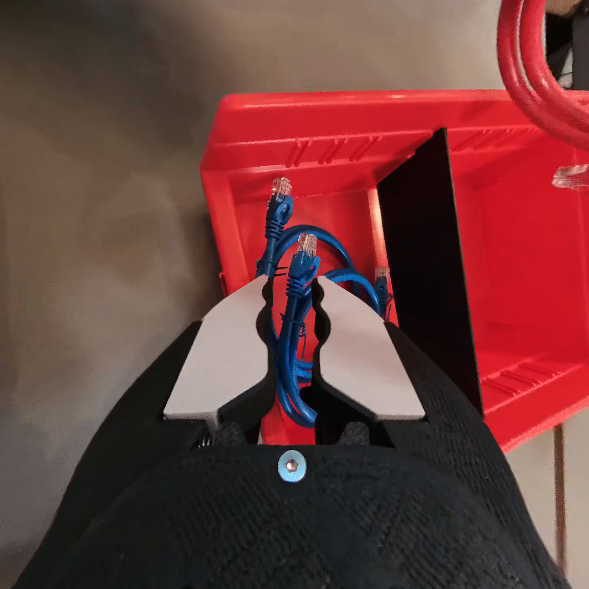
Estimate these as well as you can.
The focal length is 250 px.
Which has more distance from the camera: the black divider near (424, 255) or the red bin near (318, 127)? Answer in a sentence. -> The black divider is further.
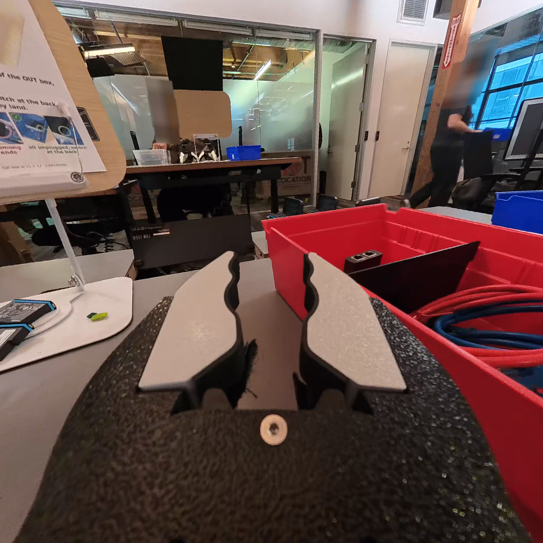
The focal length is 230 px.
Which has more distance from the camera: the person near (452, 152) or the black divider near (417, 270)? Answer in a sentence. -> The person is further.
